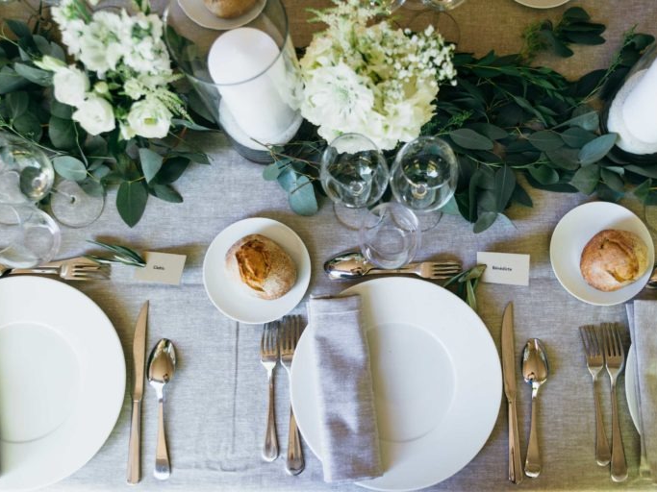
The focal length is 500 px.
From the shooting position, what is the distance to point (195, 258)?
1.02 metres

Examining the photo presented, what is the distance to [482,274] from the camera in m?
0.98

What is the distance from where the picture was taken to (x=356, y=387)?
0.90 m

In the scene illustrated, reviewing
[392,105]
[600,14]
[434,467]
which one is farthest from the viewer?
[600,14]

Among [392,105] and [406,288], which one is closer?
[392,105]

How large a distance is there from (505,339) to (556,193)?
0.32m

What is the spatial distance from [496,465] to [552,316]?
0.30m

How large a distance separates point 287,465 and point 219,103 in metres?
0.66

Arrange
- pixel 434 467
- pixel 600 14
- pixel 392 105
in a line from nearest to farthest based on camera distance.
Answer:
pixel 392 105 → pixel 434 467 → pixel 600 14

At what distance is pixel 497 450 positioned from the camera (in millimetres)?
915

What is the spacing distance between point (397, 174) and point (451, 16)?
45 cm

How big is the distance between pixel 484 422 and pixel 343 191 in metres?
0.48

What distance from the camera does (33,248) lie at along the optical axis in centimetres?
101

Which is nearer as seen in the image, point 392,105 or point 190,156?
point 392,105

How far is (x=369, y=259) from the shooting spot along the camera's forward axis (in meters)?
0.98

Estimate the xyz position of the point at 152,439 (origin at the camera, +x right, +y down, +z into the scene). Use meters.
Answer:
(-0.33, 0.36, 0.94)

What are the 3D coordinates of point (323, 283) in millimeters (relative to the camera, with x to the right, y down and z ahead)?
(-9, 75, 991)

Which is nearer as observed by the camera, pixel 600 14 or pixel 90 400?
pixel 90 400

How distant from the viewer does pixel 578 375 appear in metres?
0.95

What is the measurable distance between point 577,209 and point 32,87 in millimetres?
1134

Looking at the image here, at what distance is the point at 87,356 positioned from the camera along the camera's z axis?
3.13 feet

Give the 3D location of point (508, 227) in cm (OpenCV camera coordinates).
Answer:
(36, -4, 101)

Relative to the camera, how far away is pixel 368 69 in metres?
0.71
